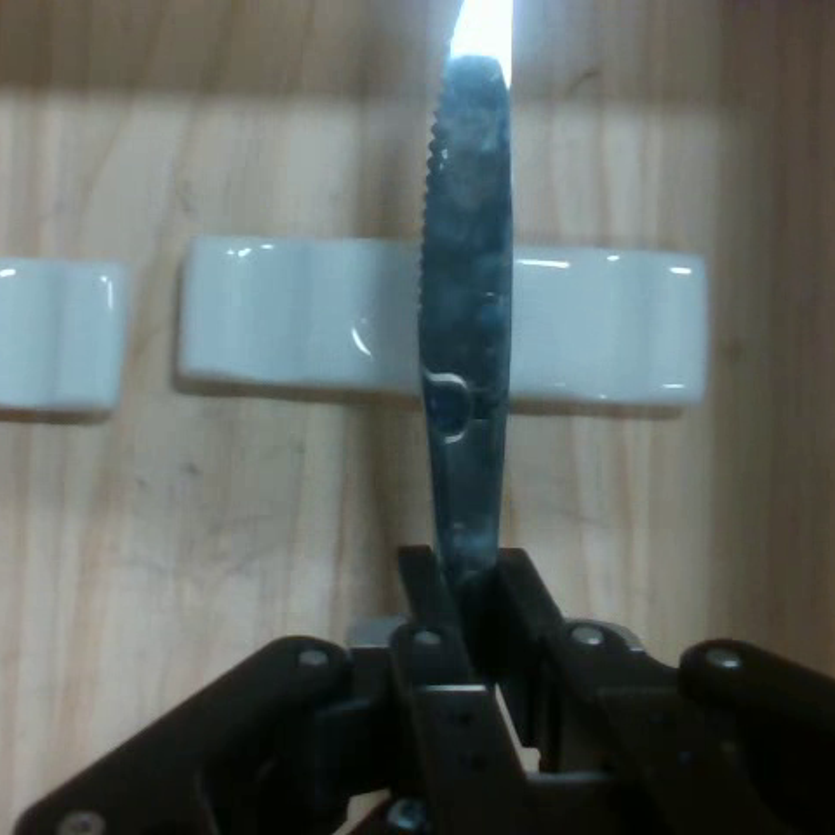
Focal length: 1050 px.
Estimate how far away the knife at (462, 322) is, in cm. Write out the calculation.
Physical size ≈ 1.6 cm
Opposite edges: (418, 321), (510, 324)
Apparent size = √((510 − 418)² + (324 − 321)²) = 92 px
Depth = focal length × physical size ÷ apparent size = 1050 × 1.6 ÷ 92 = 18.3 cm
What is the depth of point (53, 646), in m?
0.24
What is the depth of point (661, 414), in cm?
23.7
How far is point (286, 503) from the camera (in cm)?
23.8
